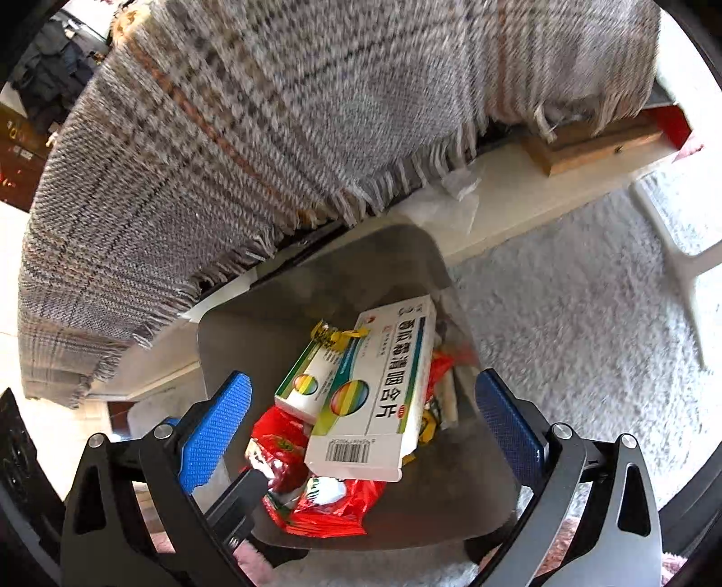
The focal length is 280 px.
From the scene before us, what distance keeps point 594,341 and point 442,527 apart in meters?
0.335

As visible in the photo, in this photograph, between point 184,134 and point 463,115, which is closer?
point 184,134

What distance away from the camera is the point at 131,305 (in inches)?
5.77

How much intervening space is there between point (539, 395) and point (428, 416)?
0.893 feet

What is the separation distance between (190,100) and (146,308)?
15.8 centimetres

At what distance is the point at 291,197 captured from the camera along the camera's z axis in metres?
0.125

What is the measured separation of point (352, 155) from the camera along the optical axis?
112 millimetres

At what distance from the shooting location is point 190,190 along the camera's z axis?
0.314ft

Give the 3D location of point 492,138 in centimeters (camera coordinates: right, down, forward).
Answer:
(7.9, -9.5, 13.3)

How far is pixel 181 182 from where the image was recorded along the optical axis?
8.9 cm

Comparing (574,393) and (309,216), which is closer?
(309,216)

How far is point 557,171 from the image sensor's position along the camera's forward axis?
0.293m

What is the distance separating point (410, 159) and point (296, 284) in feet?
0.337

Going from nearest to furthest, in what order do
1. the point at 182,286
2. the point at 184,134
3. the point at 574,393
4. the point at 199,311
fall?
1. the point at 184,134
2. the point at 182,286
3. the point at 199,311
4. the point at 574,393

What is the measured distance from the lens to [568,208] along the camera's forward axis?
316mm

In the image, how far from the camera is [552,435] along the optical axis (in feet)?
0.197

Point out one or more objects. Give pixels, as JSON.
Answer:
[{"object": "box", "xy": [374, 397]}]

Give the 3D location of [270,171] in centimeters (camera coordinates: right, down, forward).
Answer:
(-3.8, -5.3, 10.5)
